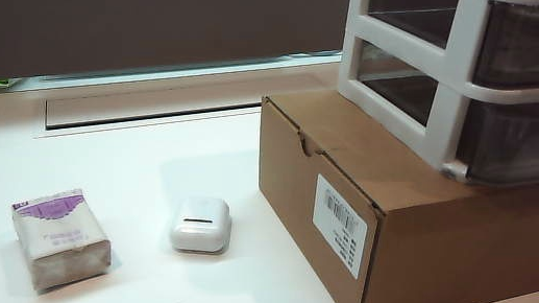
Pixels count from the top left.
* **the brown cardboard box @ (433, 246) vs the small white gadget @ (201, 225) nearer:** brown cardboard box
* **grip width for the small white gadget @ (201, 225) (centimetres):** 4
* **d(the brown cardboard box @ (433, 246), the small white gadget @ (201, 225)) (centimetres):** 15
